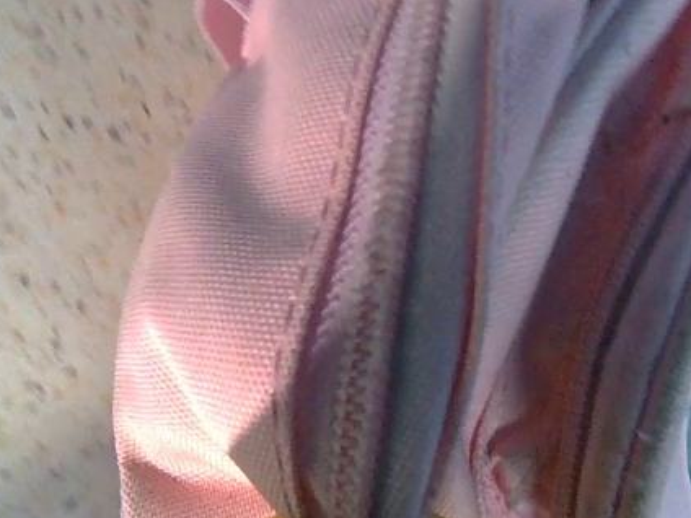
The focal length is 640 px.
The range from the camera to the spot at (424, 414) is 6.4 centimeters.
The range from the camera to the spot at (447, 246) is 6.6 centimeters.
The range from the camera to the spot at (414, 212) is 6.5 centimeters.
The range from the camera to the spot at (457, 171) is 6.7 centimeters.
The range from the camera to the spot at (171, 162) is 19.1 centimeters.
The range from the camera to the spot at (51, 153) is 16.8 centimeters.
